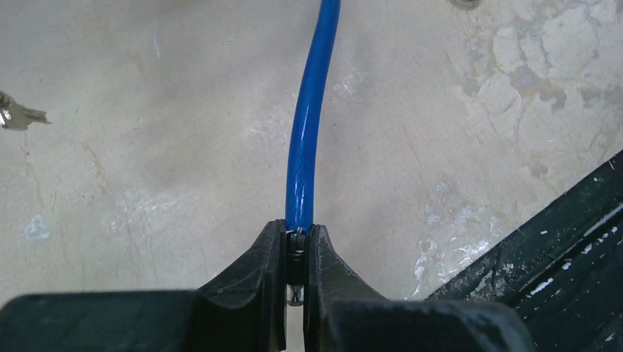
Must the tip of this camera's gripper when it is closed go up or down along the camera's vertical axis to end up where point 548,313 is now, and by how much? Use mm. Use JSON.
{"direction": "down", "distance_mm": 65}

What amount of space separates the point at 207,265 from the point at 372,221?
0.376 ft

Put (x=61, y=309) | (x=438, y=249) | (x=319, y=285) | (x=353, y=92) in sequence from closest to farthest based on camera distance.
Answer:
1. (x=61, y=309)
2. (x=319, y=285)
3. (x=438, y=249)
4. (x=353, y=92)

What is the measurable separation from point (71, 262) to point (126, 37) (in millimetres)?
172

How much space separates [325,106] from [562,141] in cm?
18.5

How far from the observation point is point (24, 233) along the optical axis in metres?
0.207

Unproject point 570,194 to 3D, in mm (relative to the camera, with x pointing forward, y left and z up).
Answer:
(233, -190, -12)

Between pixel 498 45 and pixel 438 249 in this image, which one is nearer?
pixel 438 249

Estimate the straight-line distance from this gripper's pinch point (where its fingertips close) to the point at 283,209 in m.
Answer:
0.072

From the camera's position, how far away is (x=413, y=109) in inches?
9.51

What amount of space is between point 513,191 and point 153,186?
0.258 metres

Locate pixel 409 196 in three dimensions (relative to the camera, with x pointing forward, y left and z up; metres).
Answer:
(0.225, -0.066, -0.012)

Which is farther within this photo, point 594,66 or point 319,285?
point 594,66

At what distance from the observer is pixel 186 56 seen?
245 millimetres

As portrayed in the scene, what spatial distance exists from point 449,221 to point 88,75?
28.8 centimetres

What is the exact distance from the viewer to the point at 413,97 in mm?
244

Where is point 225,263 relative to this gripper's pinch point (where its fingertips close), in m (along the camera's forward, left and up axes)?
(0.060, 0.052, -0.032)

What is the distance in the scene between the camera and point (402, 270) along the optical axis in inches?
8.37

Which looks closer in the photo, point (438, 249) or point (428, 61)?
point (438, 249)

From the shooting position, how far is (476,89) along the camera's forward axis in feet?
0.815

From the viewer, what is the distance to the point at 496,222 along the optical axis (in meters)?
0.223

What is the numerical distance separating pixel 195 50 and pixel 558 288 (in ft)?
1.030

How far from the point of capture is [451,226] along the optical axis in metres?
0.221

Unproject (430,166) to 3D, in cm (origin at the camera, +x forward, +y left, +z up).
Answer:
(23.1, -8.4, 0.9)

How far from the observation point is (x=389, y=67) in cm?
25.0

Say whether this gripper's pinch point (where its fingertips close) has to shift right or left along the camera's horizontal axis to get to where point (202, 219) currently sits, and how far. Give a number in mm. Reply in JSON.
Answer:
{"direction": "left", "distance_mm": 70}

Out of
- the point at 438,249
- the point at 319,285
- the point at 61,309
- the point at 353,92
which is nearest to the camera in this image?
the point at 61,309
